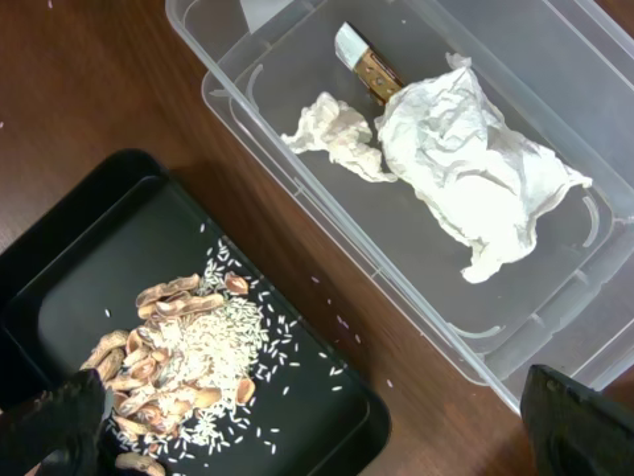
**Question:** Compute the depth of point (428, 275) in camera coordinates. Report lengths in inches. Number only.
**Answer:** 12.7

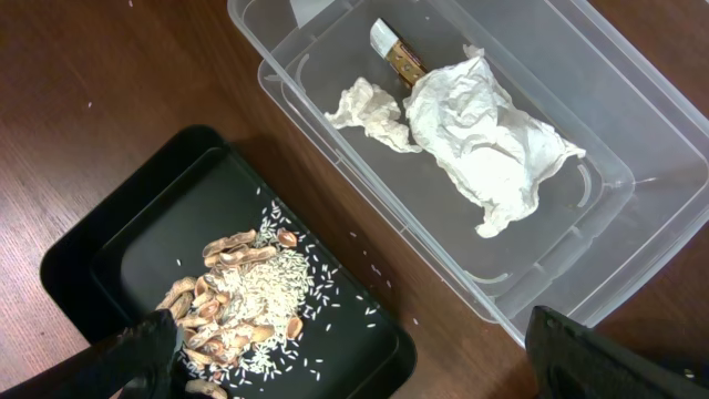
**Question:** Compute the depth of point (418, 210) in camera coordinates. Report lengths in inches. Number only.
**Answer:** 12.8

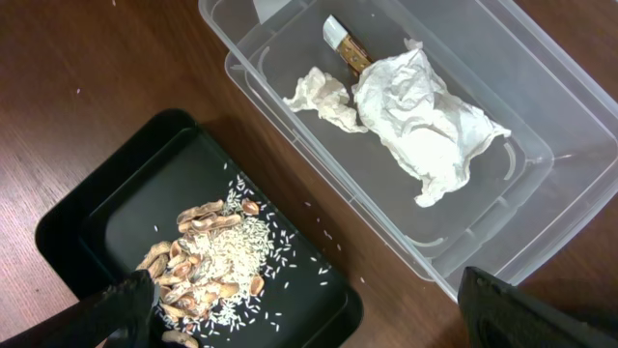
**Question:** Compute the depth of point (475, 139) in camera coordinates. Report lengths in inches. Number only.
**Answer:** 12.0

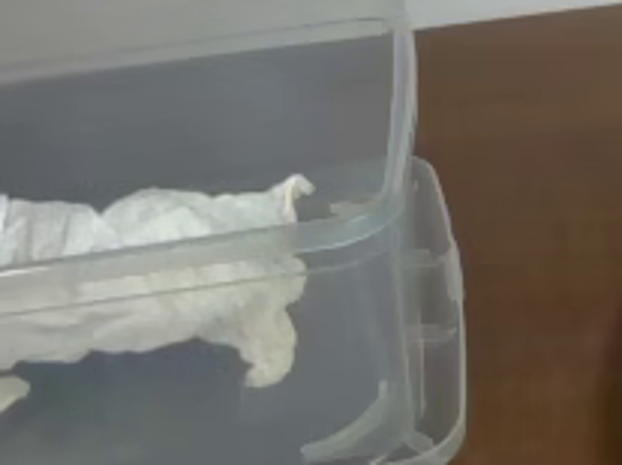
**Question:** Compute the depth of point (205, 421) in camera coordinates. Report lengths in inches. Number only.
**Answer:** 14.0

